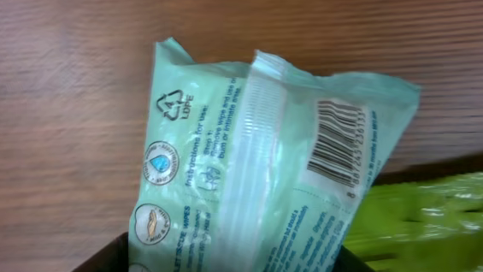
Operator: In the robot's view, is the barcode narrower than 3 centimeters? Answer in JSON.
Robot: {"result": true}
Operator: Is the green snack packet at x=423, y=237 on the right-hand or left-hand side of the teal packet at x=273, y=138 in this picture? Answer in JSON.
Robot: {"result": "right"}
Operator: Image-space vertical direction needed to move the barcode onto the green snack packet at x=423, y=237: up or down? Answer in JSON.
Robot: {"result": "down"}
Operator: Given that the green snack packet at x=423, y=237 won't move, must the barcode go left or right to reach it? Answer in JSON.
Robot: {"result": "right"}
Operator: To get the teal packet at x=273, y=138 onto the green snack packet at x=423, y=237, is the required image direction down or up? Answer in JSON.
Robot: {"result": "down"}
